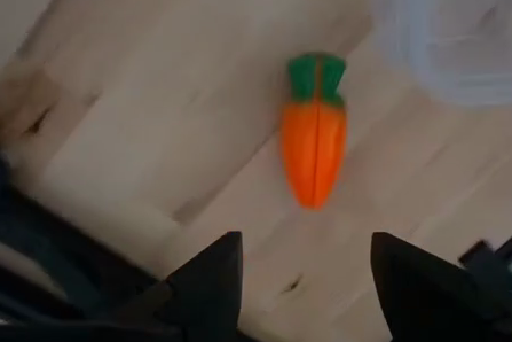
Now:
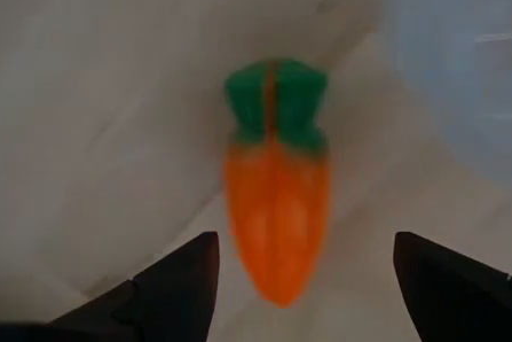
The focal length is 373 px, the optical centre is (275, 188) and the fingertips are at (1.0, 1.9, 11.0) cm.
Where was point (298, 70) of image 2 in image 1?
[332, 58]
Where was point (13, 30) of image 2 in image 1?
[143, 36]
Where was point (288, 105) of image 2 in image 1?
[327, 78]
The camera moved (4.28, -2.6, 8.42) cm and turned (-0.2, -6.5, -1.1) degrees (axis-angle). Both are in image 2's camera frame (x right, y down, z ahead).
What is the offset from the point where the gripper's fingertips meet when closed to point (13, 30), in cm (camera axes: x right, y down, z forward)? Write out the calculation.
In image 1: (143, 36)
Lens distortion: small
Corrected for the turn = (143, 36) rotated by (0.2, 6.5, 1.1) degrees = (192, 37)
Shift in x = 192 − 13 = 179 px
Pixels from centre = 192 − 275 = -83 px
Depth = (focal length × move right − pixels from centre × move ahead) ÷ shift = (373 × 4.28 − (-83) × 8.42) ÷ 179 = (1596.44 − (-698.86)) ÷ 179 = 2295.3 ÷ 179 = 12.8 cm
Right of the camera ≈ -9.2 cm
Down from the camera ≈ -5.5 cm
From the fingertips = (right, down, depth) − fingertips = (-9.2, -5.5, 12.8) − (1.0, 1.9, 11.0) = (-10.2, -7.4, 1.8) cm
Would the fingertips close on that exact spot? no
